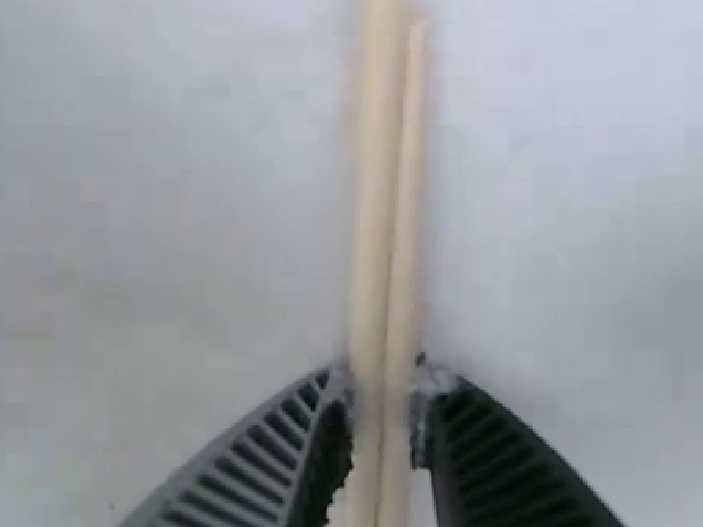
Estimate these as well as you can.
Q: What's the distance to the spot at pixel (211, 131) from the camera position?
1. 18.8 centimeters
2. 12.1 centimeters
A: 2. 12.1 centimeters
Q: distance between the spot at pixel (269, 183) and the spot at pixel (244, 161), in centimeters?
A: 0.6 centimeters.
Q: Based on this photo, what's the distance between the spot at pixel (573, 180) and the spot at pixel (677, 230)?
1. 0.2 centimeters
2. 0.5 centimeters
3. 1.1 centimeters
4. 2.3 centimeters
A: 4. 2.3 centimeters
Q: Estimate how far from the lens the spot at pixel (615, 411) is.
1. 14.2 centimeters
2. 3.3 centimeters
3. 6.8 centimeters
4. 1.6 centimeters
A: 1. 14.2 centimeters
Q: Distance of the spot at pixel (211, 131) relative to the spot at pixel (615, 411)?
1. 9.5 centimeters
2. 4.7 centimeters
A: 1. 9.5 centimeters
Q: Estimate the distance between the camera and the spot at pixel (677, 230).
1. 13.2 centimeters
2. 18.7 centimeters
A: 1. 13.2 centimeters
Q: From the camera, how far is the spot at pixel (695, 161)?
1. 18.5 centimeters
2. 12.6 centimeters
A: 2. 12.6 centimeters
